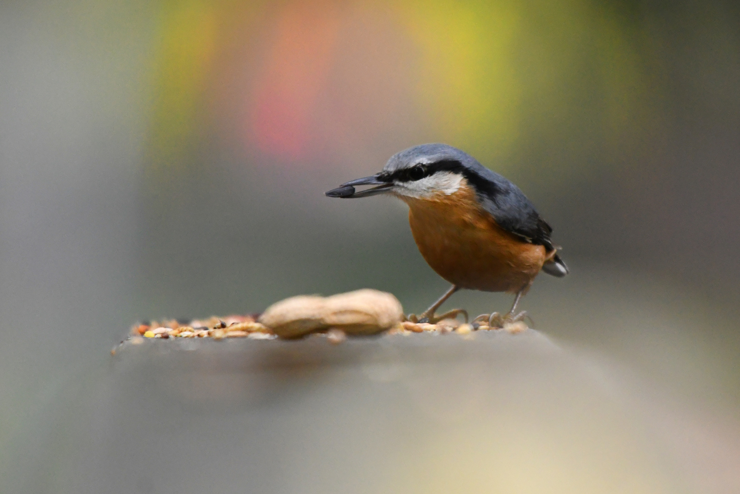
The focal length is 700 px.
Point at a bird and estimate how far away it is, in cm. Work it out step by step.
Position in the image: (467, 225)
Opposite edges: (389, 161), (531, 281)
Span in pixels = sqrt((531 - 389)**2 + (281 - 161)**2) = 186 px
Actual span ~ 5.8 cm
Distance from the camera = focal length * actual span / span in pixels = 700 * 5.8 / 186 = 21.8 cm
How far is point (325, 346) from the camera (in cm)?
15.7
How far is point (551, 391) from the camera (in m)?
0.165
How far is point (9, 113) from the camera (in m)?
0.294
